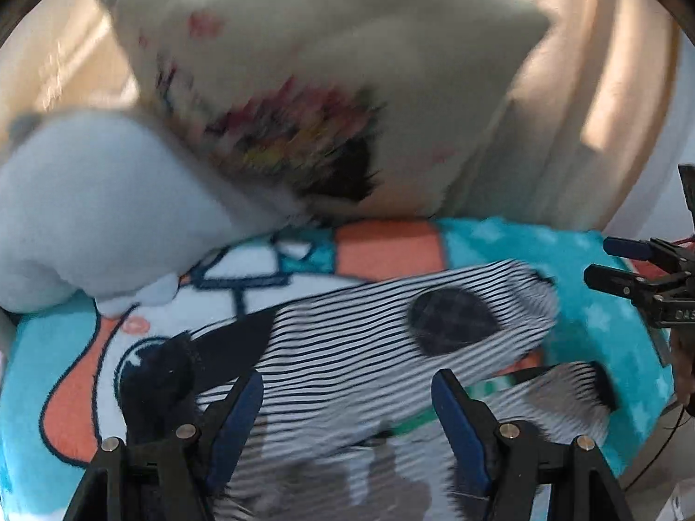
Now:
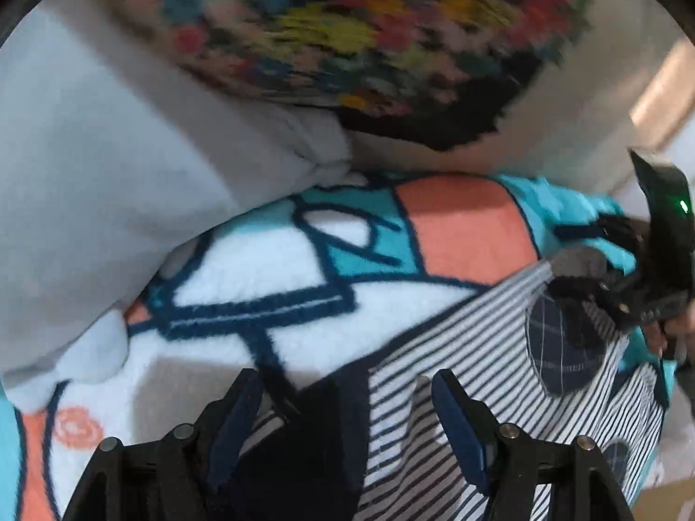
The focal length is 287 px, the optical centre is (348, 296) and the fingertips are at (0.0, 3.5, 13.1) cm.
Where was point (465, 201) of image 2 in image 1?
[385, 233]
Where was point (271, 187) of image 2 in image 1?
[257, 225]
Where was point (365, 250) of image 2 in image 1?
[303, 258]
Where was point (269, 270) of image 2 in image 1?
[251, 264]
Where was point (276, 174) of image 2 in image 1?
[260, 219]
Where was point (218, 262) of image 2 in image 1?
[228, 260]
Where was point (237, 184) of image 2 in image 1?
[238, 222]
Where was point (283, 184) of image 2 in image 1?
[265, 224]
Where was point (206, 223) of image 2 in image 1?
[223, 239]
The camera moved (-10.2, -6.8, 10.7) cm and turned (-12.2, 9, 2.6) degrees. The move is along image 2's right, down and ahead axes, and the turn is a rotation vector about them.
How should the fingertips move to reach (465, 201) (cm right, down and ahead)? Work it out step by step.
Same point in image 1: (385, 233)
Lens distortion: too large to triangulate
Depth: about 20.0 cm
Right of the camera: about 9.1 cm
Down from the camera: about -7.3 cm
From the fingertips = (right, down, depth) - fingertips = (9.1, -7.3, 20.0) - (0.0, 3.5, 13.1) = (9.1, -10.8, 6.9) cm
Would the fingertips close on that exact spot? no
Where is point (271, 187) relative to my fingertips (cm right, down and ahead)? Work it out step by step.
Same point in image 1: (257, 225)
Lens distortion: too large to triangulate
Depth: about 13.8 cm
Right of the camera: about -4.0 cm
Down from the camera: about -5.7 cm
From the fingertips = (right, down, depth) - fingertips = (-4.0, -5.7, 13.8) - (0.0, 3.5, 13.1) = (-4.0, -9.2, 0.7) cm
Would the fingertips close on that exact spot? no
